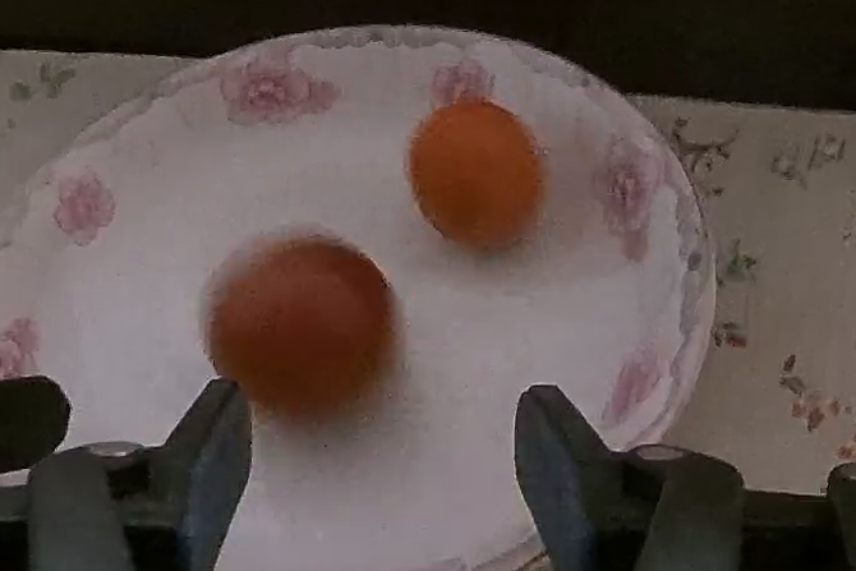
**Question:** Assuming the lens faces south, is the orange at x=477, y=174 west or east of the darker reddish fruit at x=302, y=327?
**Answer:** west

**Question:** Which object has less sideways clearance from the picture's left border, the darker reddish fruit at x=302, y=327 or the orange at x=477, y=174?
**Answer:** the darker reddish fruit

